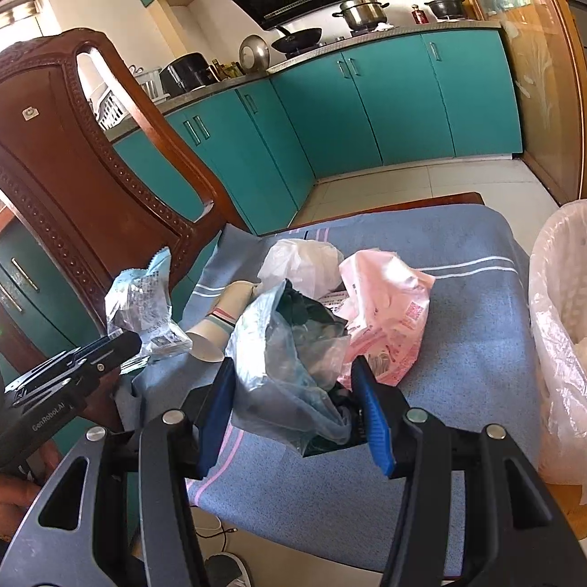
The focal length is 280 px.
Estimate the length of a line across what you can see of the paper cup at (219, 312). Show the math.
Real span ≈ 9.7 cm
Edges: (198, 358), (234, 281)
Span in pixels = √((234 − 198)² + (358 − 281)²) = 85 px
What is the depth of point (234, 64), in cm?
135.3
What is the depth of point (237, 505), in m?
0.165
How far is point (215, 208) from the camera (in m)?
0.430
